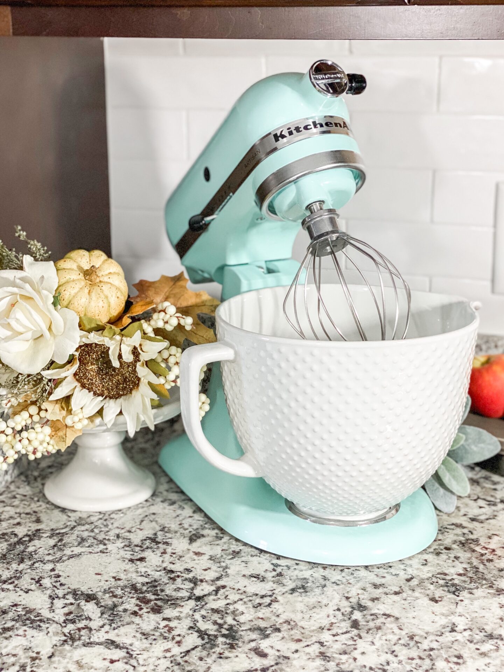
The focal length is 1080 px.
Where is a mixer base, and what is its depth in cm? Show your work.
Position in the image: (272, 512)
Edge pixels: (161, 455), (413, 554)
Size in the image = √((413 − 161)² + (554 − 455)²) = 271 px
Actual size ≈ 24.0 cm
Depth = focal length × actual size / size in the image = 1080 × 24.0 / 271 = 95.6 cm
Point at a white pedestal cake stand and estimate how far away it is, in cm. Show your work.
Position in the image: (105, 468)
Edge pixels: (62, 506), (179, 404)
Size in the image = √((179 − 62)² + (506 − 404)²) = 155 px
Actual size ≈ 14.8 cm
Depth = focal length × actual size / size in the image = 1080 × 14.8 / 155 = 103.1 cm
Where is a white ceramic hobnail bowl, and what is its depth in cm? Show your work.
Position in the image: (338, 400)
Edge pixels: (183, 403), (465, 398)
Size in the image = √((465 − 183)² + (403 − 398)²) = 282 px
Actual size ≈ 22.9 cm
Depth = focal length × actual size / size in the image = 1080 × 22.9 / 282 = 87.7 cm
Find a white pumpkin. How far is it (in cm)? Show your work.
Position in the image: (91, 285)
Edge pixels: (61, 259), (121, 312)
Size in the image = √((121 − 61)² + (312 − 259)²) = 80 px
Actual size ≈ 7.3 cm
Depth = focal length × actual size / size in the image = 1080 × 7.3 / 80 = 98.5 cm
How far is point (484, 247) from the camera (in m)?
1.292
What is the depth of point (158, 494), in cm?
105.2
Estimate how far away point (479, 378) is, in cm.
116.4
